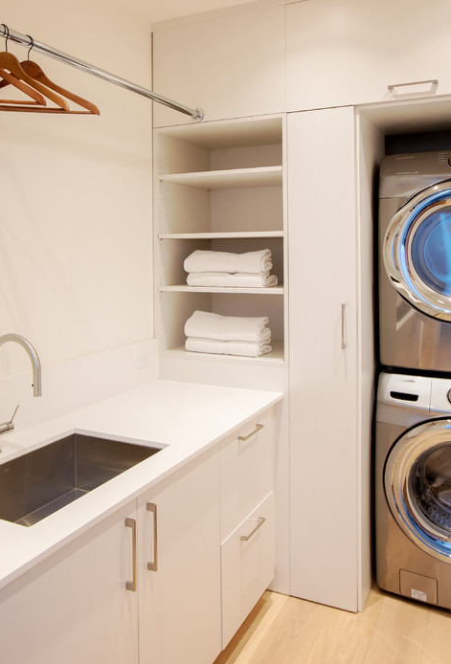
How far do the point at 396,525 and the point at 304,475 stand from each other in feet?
1.40

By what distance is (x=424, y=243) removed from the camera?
2211 millimetres

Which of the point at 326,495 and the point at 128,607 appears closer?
the point at 128,607

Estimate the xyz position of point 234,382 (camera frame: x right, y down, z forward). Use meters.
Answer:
(0.04, 0.21, 2.38)

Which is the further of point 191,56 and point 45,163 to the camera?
point 191,56

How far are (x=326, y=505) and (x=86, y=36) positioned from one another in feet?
6.68

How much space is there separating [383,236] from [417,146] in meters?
0.66

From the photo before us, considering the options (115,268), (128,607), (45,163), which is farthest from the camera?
(115,268)

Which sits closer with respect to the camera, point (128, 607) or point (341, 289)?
point (128, 607)

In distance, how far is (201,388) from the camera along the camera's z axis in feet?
7.81

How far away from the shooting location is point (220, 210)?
2859mm

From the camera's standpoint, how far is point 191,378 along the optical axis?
2.49m

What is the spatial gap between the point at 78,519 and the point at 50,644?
242 millimetres

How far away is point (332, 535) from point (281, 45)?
195cm

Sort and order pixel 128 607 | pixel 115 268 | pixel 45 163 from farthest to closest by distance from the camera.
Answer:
1. pixel 115 268
2. pixel 45 163
3. pixel 128 607

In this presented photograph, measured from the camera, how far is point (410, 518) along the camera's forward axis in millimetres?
2266

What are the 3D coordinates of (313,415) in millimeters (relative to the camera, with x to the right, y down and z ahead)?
(350, 331, 2246)

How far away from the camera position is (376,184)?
2379mm

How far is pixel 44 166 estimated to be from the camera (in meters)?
1.91

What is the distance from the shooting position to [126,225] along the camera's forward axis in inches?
92.2

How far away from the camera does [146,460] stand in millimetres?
1564

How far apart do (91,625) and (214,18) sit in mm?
2218

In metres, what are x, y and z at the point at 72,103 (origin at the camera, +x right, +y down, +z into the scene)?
(-0.55, -0.82, 2.00)
